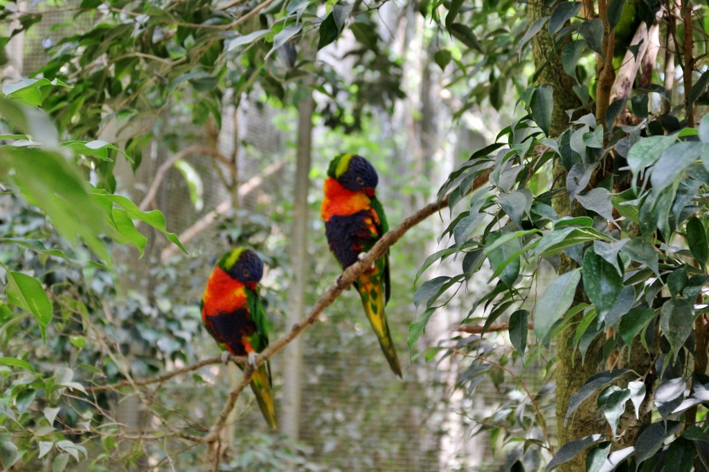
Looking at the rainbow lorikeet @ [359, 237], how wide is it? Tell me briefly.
The true width of the rainbow lorikeet @ [359, 237] is 6.7 centimeters.

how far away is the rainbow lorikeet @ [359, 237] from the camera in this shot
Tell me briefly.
The camera sees the rainbow lorikeet @ [359, 237] at a depth of 110.3 centimeters.

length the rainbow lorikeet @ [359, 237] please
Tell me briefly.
At full length, the rainbow lorikeet @ [359, 237] measures close to 25.5 centimeters.

